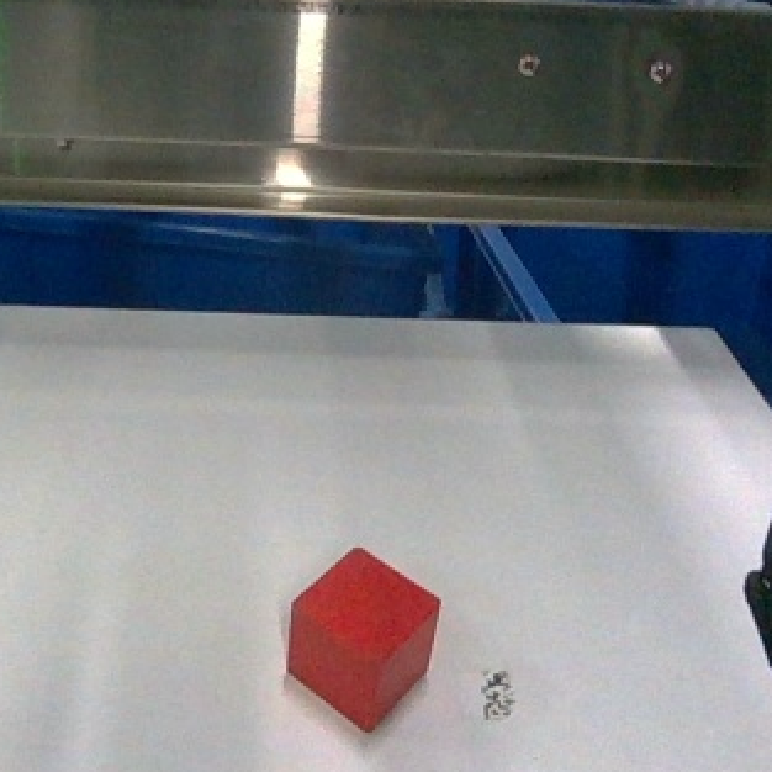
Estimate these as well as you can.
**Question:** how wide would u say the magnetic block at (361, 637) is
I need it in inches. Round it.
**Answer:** 2 inches

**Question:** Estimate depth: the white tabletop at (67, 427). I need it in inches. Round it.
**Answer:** 18 inches

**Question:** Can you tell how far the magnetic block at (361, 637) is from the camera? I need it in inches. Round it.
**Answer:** 12 inches

